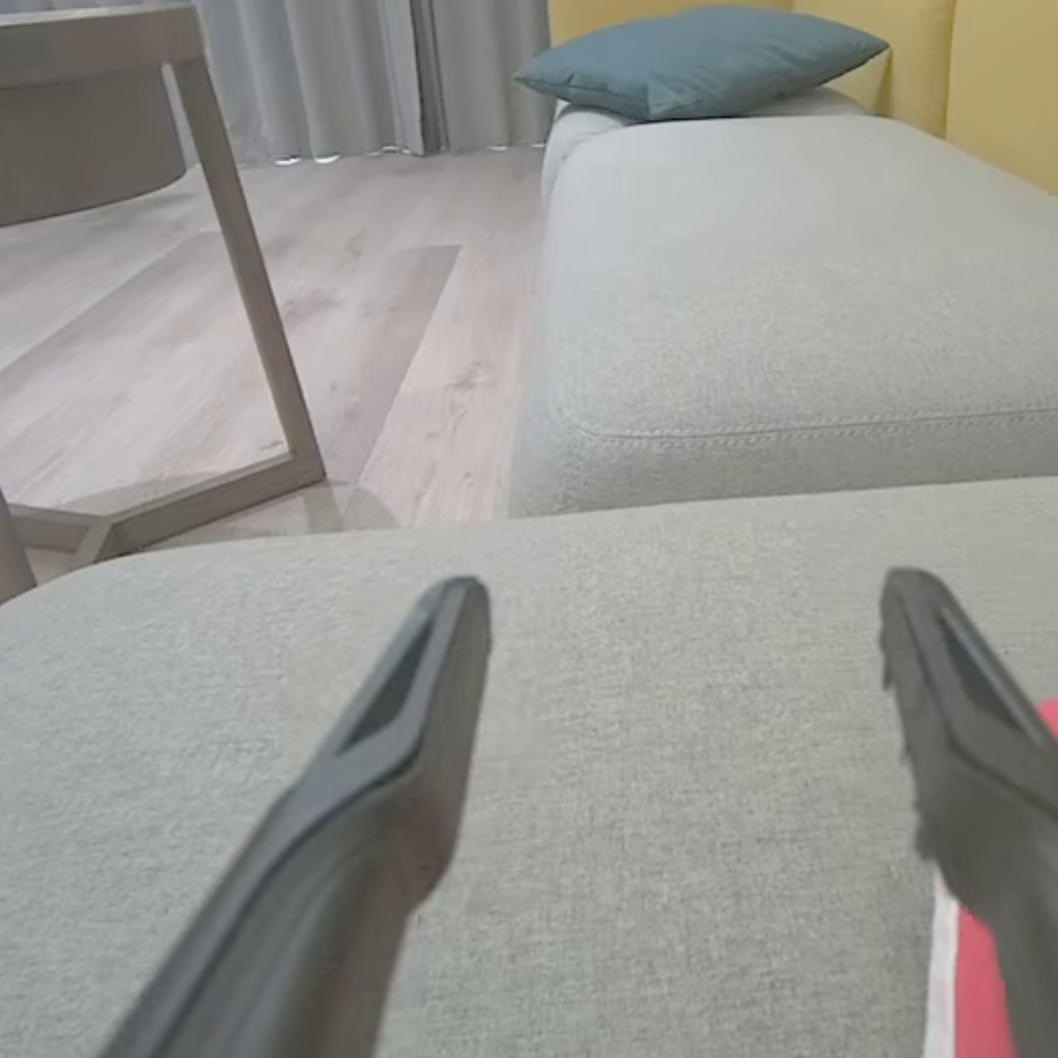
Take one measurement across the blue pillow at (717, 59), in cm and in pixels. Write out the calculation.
True size ≈ 56.1 cm
Edge pixels: (545, 95), (860, 31)
Size in the image = √((860 − 545)² + (95 − 31)²) = 321 px
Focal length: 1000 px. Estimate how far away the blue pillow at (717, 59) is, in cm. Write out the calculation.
Depth = focal length × true size ÷ size in the image = 1000 × 56.1 ÷ 321 = 174.8 cm
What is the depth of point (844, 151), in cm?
122.2
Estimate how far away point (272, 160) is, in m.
3.535
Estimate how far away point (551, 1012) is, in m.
0.225
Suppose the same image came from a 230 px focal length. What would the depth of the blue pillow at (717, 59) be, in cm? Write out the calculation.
Depth = focal length × true size ÷ size in the image = 230 × 56.1 ÷ 321 = 40.2 cm
